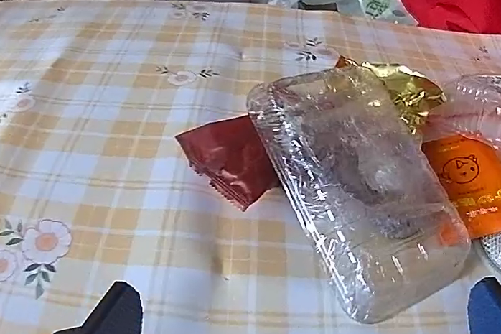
1. Compared to the dark red wrapper @ (223, 151), does the gold foil wrapper @ (414, 95) lie to the left or the right in this wrist-camera image?
right
2. Is the dark red wrapper @ (223, 151) narrow enough for gripper fingers that max out at 1 inch? (yes/no)
no
